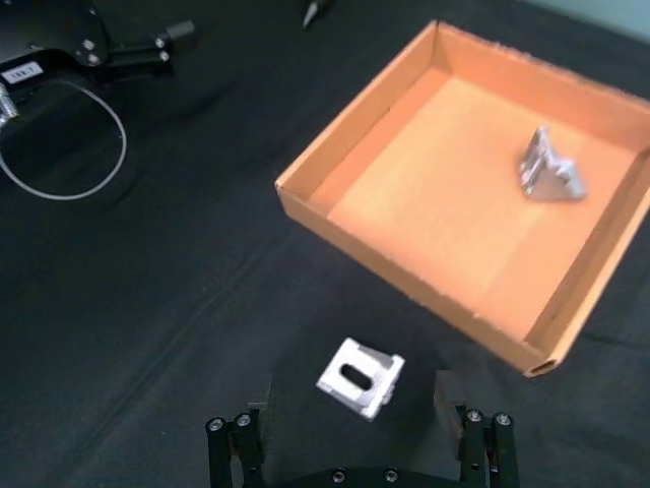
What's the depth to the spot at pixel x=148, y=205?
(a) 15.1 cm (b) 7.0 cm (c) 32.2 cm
c
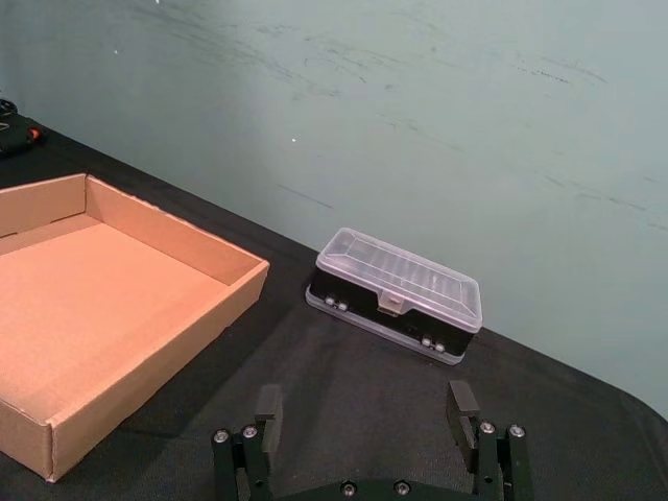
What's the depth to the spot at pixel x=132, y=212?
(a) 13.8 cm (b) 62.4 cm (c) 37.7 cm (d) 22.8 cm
c
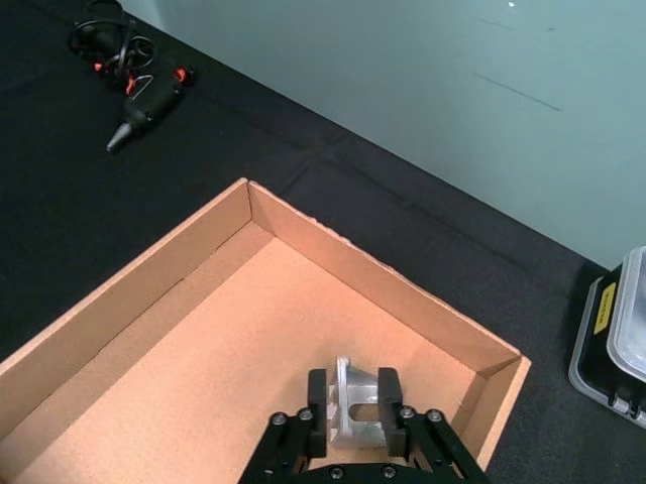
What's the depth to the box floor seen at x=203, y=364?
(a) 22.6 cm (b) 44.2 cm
a
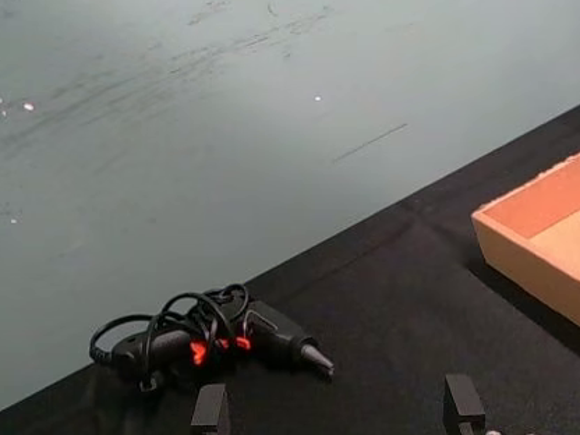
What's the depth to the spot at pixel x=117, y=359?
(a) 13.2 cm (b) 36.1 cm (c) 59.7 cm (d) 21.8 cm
b
